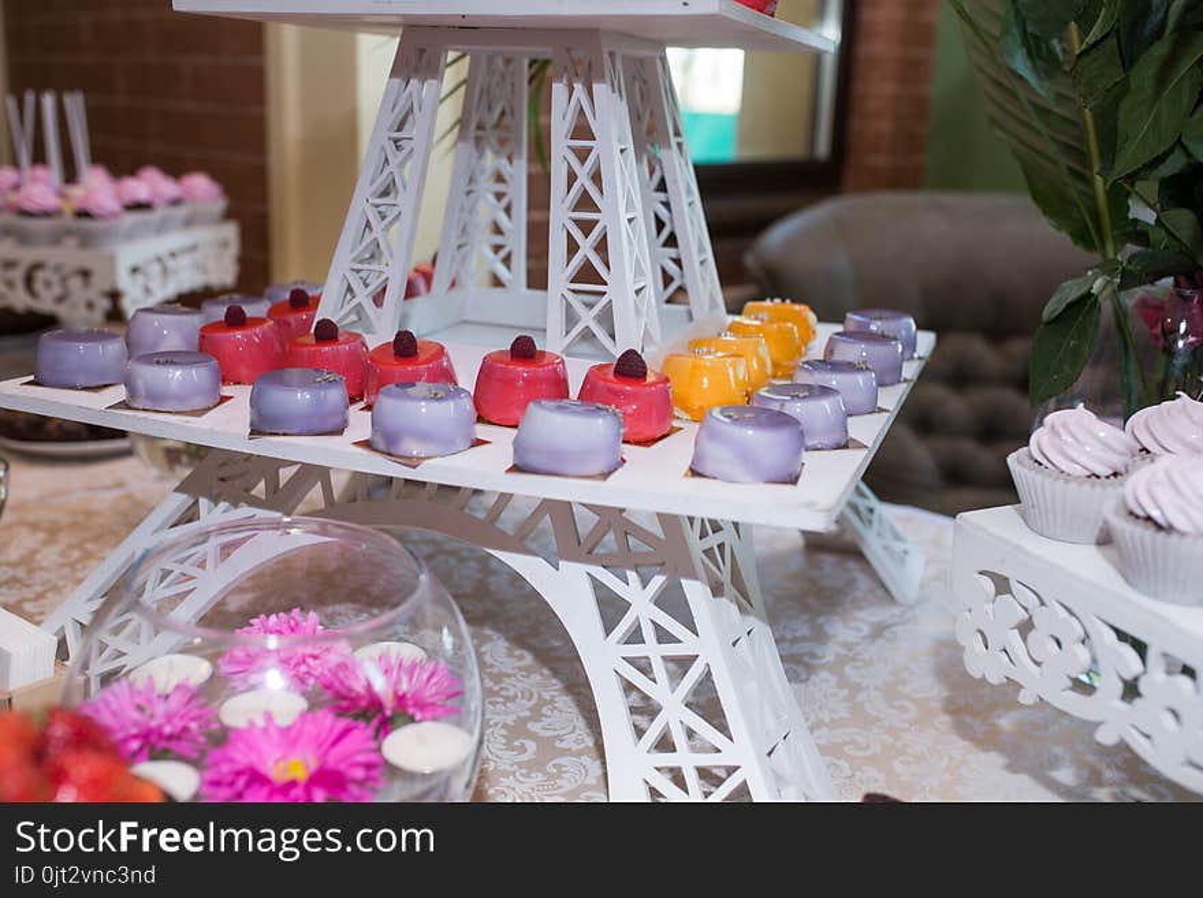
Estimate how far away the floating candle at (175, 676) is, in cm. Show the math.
Edges: (130, 680), (212, 665)
Actual size ≈ 3.8 cm
Size in pixels = √((212 - 130)² + (680 - 665)²) = 83 px
Focal length ≈ 1260 px
Depth = focal length × actual size / size in pixels = 1260 × 3.8 / 83 = 57.7 cm
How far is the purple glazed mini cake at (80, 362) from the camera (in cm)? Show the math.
Edges: (35, 356), (127, 360)
Actual size ≈ 6.7 cm
Size in pixels = √((127 - 35)² + (360 - 356)²) = 92 px
Depth = focal length × actual size / size in pixels = 1260 × 6.7 / 92 = 91.8 cm
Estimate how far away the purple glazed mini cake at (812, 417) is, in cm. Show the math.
Edges: (752, 404), (844, 404)
Actual size ≈ 6.0 cm
Size in pixels = 844 - 752 = 92 px
Depth = focal length × actual size / size in pixels = 1260 × 6.0 / 92 = 82.2 cm
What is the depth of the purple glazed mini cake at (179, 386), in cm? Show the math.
Edges: (124, 382), (222, 382)
Actual size ≈ 6.7 cm
Size in pixels = 222 - 124 = 98 px
Depth = focal length × actual size / size in pixels = 1260 × 6.7 / 98 = 86.1 cm
